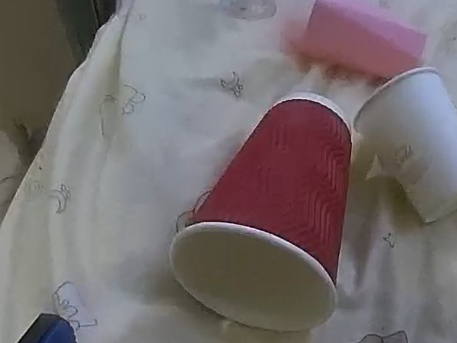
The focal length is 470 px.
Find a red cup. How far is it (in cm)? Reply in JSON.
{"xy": [255, 256], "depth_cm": 21.0}
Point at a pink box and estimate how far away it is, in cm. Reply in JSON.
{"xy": [348, 33], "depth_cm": 36.1}
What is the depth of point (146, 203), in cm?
26.8
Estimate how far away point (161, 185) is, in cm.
27.5
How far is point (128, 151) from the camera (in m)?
0.280
